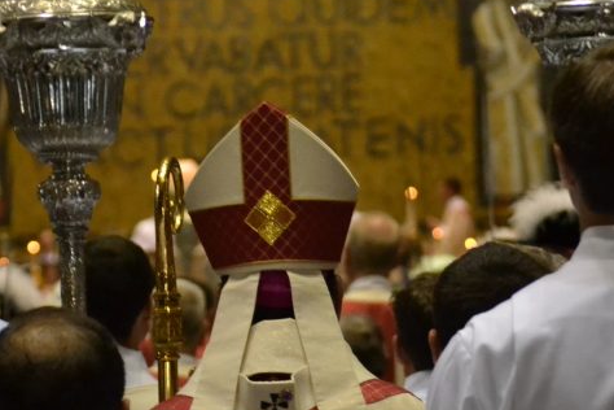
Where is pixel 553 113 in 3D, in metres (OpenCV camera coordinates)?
(0.36, -0.13, 6.09)

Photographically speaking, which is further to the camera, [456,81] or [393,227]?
[456,81]

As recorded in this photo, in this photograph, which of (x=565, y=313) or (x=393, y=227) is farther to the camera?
(x=393, y=227)

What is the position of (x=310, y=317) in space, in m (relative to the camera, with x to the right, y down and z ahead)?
(0.01, 0.24, 8.88)

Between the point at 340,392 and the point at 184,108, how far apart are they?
110ft

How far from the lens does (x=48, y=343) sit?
552 centimetres

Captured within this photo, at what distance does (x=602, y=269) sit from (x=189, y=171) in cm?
2097

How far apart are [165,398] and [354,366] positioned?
0.63 metres

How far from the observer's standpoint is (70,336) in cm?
555

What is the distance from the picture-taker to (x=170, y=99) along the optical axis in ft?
139

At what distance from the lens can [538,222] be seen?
11727mm

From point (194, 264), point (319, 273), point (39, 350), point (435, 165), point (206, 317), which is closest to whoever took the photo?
point (39, 350)

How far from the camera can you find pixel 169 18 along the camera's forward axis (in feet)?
139

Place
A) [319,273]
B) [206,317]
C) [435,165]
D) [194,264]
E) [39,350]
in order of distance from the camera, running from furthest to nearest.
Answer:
[435,165], [194,264], [206,317], [319,273], [39,350]

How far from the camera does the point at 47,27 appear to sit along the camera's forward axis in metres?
9.30

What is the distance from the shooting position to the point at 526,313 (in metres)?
5.95

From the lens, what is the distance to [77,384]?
5.46 m

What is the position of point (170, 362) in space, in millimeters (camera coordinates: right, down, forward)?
(-315, 363, 9514)

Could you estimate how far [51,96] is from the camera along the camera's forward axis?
9380 millimetres

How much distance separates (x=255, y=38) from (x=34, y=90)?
3314cm

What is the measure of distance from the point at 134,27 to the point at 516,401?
3663mm

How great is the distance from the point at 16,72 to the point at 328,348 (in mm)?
1080

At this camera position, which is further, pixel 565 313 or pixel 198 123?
pixel 198 123
